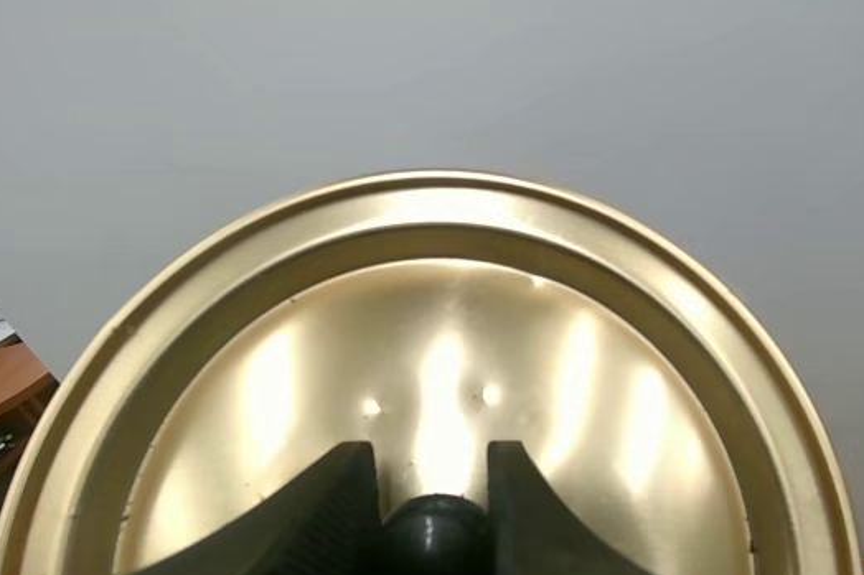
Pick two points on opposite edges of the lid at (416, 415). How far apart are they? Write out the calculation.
Actual size ~ 16.3 cm
Edges: (67, 382), (831, 455)
Size in the image = sqrt((831 - 67)**2 + (455 - 382)**2) = 767 px
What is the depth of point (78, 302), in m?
0.502
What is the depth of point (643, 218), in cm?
44.7
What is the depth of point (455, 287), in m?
0.156
